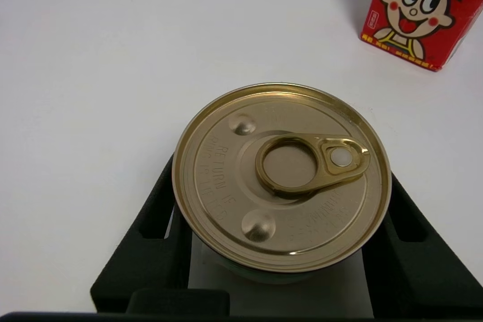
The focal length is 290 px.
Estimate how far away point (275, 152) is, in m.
0.09
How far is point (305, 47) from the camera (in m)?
0.17
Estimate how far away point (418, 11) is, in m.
0.14
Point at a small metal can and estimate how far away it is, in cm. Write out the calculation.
Location: (282, 178)
Endpoints: (172, 177), (390, 177)
Span in the image = 390 - 172 = 218 px
True span: about 6.5 cm
Depth = focal length * true span / span in the image = 290 * 6.5 / 218 = 8.6 cm
